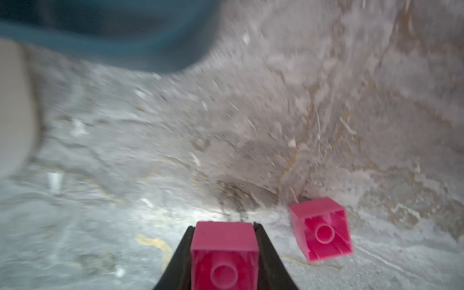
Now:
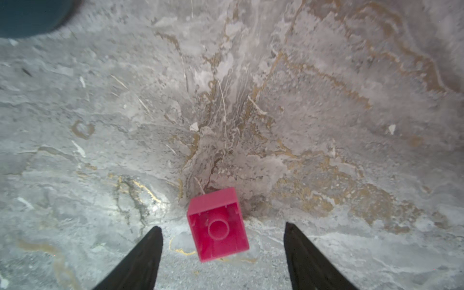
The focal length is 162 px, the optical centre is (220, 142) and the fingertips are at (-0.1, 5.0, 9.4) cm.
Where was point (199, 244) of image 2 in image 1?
[306, 245]
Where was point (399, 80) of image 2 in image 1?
out of view
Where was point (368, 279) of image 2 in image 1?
out of view
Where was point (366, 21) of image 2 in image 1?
[448, 56]
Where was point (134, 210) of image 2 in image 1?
[235, 214]
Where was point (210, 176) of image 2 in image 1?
[304, 186]
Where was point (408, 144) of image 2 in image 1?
out of view
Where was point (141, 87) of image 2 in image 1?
[251, 110]
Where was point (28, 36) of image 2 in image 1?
[171, 72]
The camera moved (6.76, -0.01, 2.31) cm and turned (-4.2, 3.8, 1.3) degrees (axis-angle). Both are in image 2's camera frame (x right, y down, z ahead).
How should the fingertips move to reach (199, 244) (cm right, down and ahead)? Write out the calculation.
In image 1: (306, 245)
Lens distortion: small
Without the rotation = (306, 245) rotated by (4.2, -3.8, -1.3) degrees = (292, 224)
Shift in x = 292 - 199 = 93 px
Pixels from centre = 292 - 220 = 72 px
Depth = (focal length × move right - pixels from centre × move ahead) / shift = (162 × 6.76 - 72 × 2.31) / 93 = (1095.12 - 166.32) / 93 = 928.8 / 93 = 10.0 cm
Right of the camera ≈ -1.3 cm
Down from the camera ≈ 5.9 cm
From the fingertips = (right, down, depth) - fingertips = (-1.3, 5.9, 10.0) - (-0.1, 5.0, 9.4) = (-1.2, 0.9, 0.6) cm
Would the fingertips close on that exact spot? yes
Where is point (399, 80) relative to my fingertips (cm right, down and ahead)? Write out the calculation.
In image 1: out of view, so can't triangulate
Depth by eye ≈ 11.3 cm
Right of the camera ≈ 12.5 cm
Down from the camera ≈ -4.1 cm
From the fingertips = (right, down, depth) - fingertips = (12.5, -4.1, 11.3) - (-0.1, 5.0, 9.4) = (12.6, -9.1, 1.9) cm
Would the fingertips close on that exact spot? no
